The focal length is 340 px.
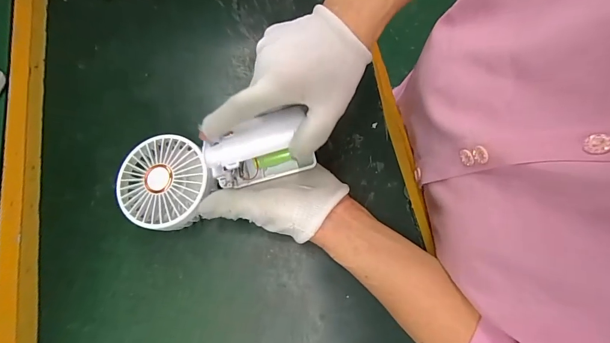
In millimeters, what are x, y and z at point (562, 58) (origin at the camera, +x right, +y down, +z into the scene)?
(151, -66, 199)

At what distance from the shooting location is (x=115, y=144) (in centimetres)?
36.8

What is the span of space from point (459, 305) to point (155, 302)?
0.269 metres

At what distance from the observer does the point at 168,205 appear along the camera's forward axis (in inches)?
12.05

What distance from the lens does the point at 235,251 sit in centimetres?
33.8

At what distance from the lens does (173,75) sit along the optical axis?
0.400 meters

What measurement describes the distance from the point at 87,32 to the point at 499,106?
0.453 meters

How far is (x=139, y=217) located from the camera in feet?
1.010

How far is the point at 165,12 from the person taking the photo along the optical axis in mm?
421

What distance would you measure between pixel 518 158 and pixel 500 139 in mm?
20

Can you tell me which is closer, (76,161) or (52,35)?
(76,161)

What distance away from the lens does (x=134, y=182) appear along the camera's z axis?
0.317 meters

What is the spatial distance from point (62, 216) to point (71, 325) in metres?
0.106

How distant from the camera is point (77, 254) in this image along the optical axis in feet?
1.093

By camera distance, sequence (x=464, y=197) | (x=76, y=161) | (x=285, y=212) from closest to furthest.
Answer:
(x=464, y=197) → (x=285, y=212) → (x=76, y=161)

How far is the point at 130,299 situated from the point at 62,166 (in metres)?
0.162

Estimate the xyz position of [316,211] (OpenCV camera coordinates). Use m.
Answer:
(0.010, 0.034, 0.286)

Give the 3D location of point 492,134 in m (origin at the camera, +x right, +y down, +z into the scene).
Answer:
(0.125, -0.025, 0.226)

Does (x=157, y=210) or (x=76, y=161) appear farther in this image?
(x=76, y=161)

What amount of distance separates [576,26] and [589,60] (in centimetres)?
2.2

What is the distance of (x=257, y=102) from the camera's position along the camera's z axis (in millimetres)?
263

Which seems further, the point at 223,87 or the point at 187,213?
the point at 223,87

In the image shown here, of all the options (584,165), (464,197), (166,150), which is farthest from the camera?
(166,150)
